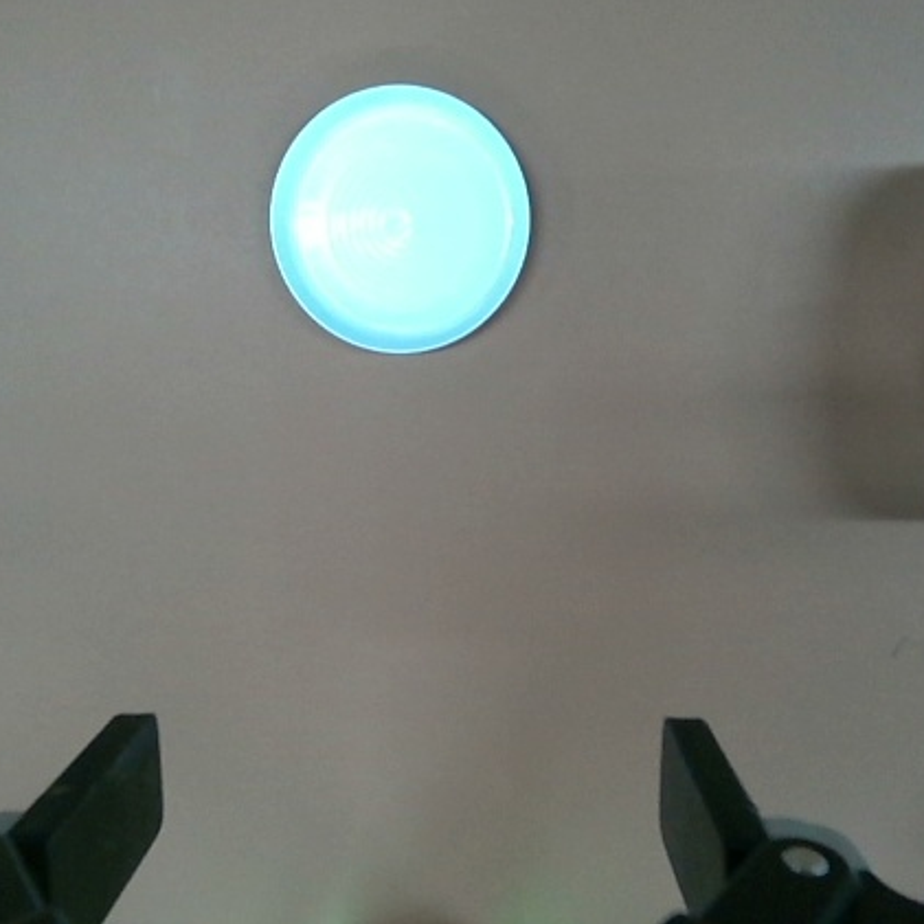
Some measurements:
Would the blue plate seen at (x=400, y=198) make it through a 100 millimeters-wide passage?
No.

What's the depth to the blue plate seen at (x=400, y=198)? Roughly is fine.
609 millimeters.

